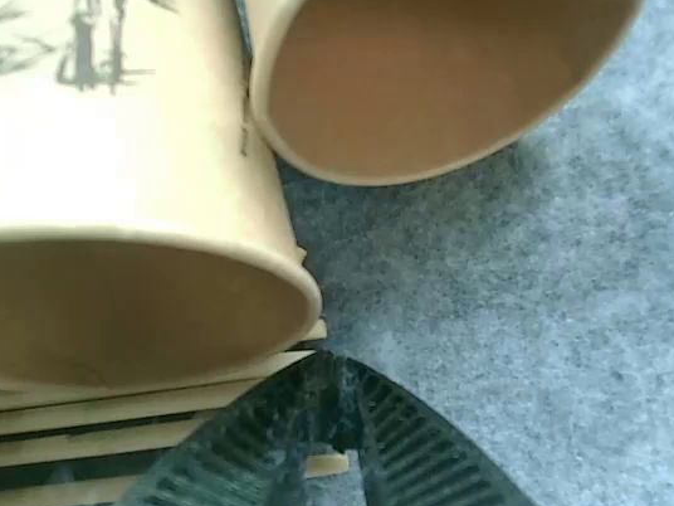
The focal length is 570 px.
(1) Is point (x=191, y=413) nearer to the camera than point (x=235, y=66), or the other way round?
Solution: Depth-wise, of point (x=235, y=66) and point (x=191, y=413), the nearer is point (x=235, y=66).
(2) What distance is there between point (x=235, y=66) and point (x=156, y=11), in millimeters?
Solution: In the real scene, point (x=235, y=66) and point (x=156, y=11) are separated by 17 mm, point to point.
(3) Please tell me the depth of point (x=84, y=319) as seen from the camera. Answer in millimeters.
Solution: The picture puts point (x=84, y=319) at a depth of 134 mm.
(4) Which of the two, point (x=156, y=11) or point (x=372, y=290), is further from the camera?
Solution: In this photo, of point (x=156, y=11) and point (x=372, y=290), the more distant one is point (x=372, y=290).
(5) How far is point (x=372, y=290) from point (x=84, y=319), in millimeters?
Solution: Straight-line distance, point (x=372, y=290) to point (x=84, y=319): 67 mm.
